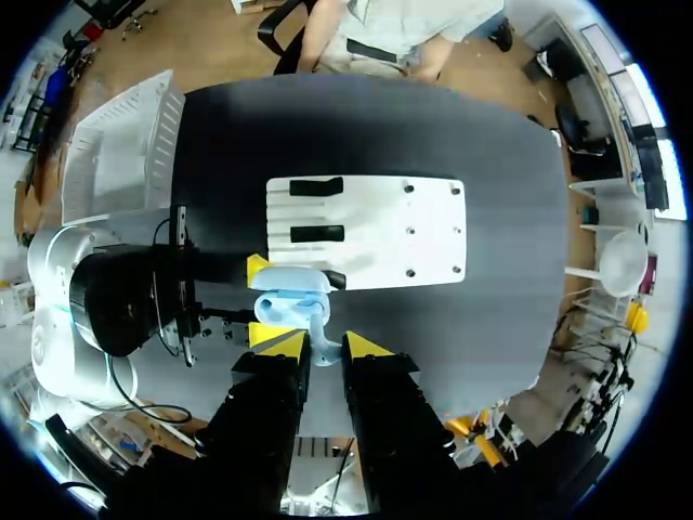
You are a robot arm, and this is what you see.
How much farther pixel (301, 241) is than the small pale earbud at (319, 345) from the camera: 182 millimetres.
The photo places the open case at (290, 296) at a depth of 142 millimetres.
The distance from the camera to pixel (327, 309) comes out to 146 millimetres.
Pixel (350, 62) is at a depth of 507 millimetres.
Pixel (356, 293) sits 326 millimetres from the camera.
In this image, the depth of pixel (396, 135) is roughly 308 millimetres.
The estimated depth of pixel (205, 209) from the camera is 308 millimetres.
